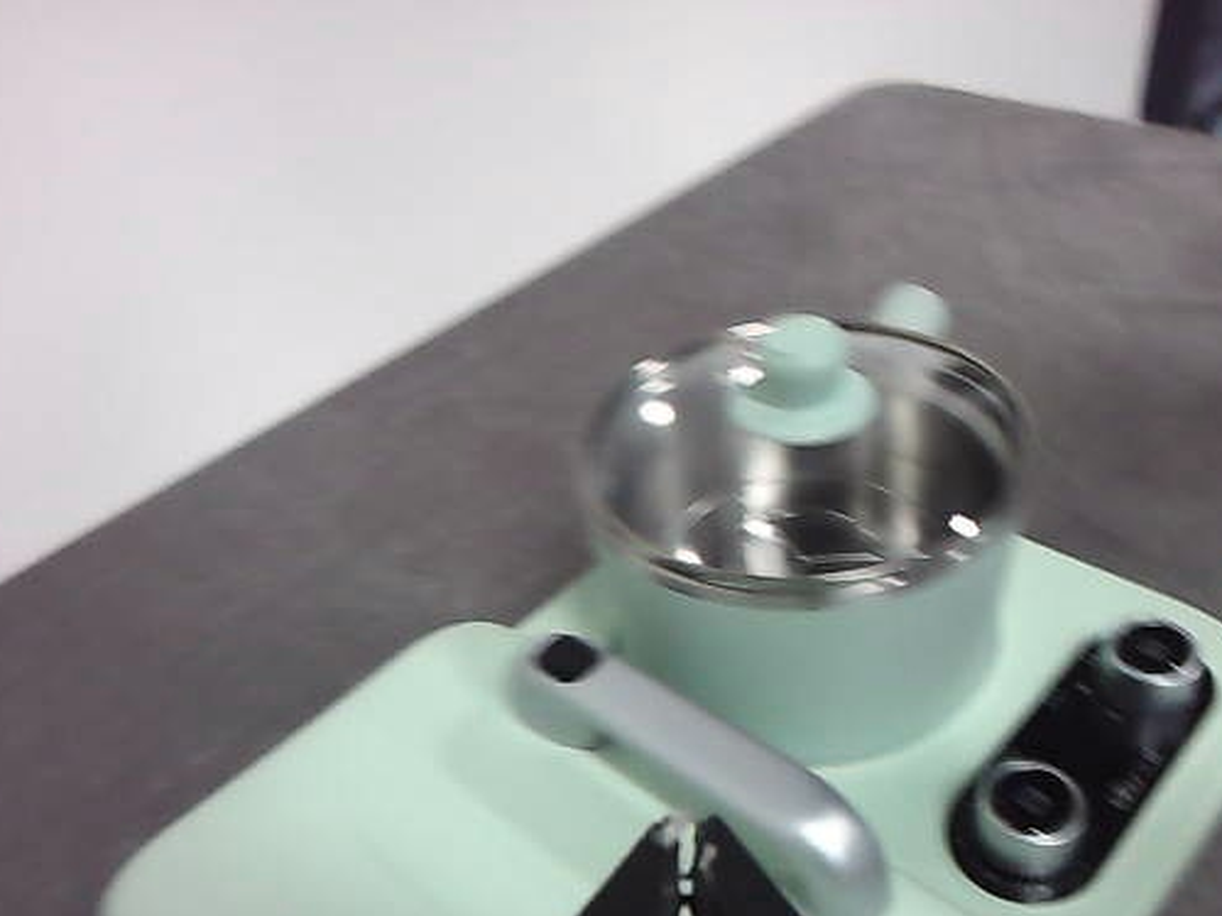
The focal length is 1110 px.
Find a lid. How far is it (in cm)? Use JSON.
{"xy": [855, 491], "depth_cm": 43.3}
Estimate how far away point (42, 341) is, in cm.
58.7
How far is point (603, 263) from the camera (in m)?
0.83
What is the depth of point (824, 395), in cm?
37.0
